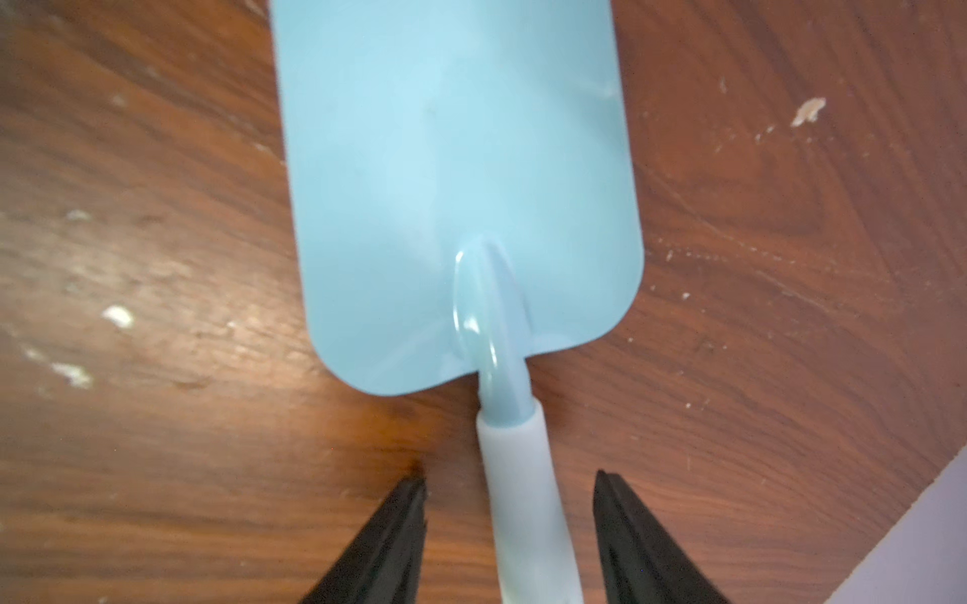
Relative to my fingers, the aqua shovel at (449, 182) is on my left.
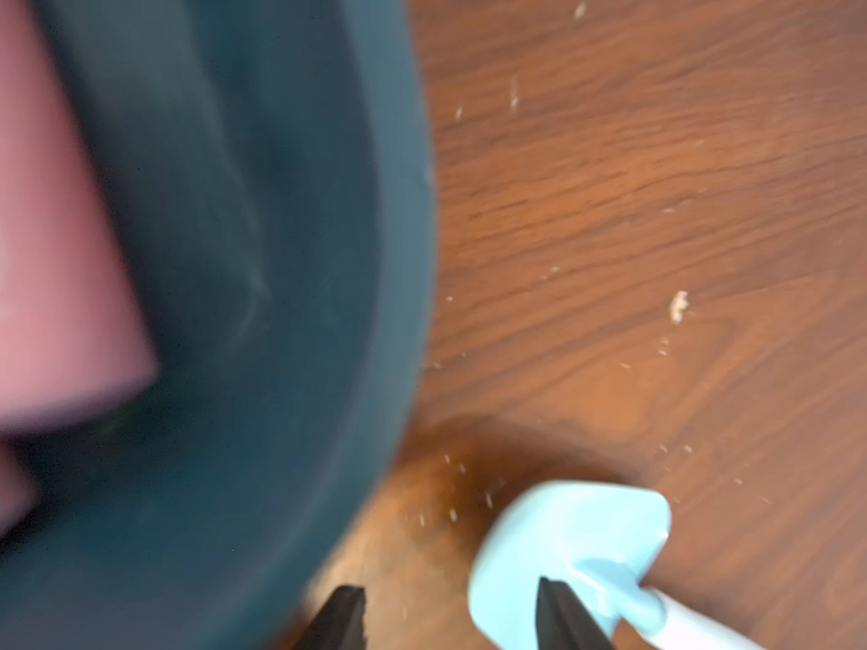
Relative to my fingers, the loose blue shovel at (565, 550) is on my right.
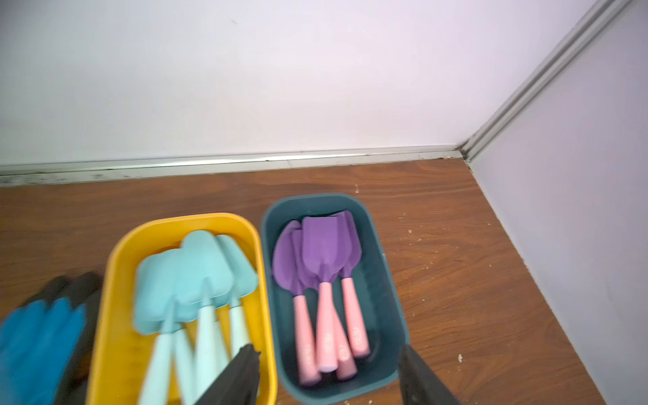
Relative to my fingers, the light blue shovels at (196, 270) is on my left.
